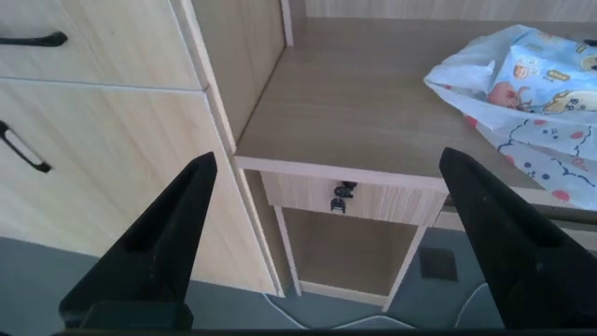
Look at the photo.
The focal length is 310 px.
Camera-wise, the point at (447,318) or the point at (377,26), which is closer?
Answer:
point at (377,26)
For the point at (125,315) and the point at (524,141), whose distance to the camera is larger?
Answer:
point at (524,141)
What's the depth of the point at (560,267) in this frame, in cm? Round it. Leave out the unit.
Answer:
7
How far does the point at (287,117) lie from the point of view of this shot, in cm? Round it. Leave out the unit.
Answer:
49
